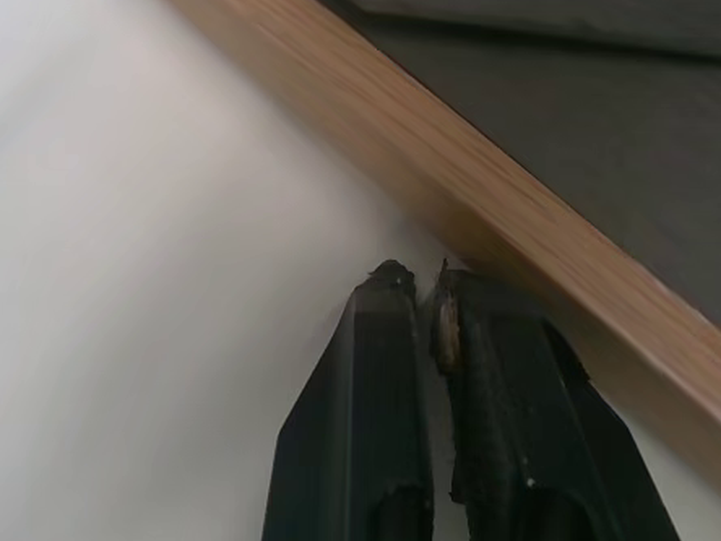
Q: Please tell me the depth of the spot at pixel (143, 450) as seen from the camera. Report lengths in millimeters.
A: 95
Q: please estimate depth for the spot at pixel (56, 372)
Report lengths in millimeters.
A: 99
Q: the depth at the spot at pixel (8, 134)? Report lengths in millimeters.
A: 112
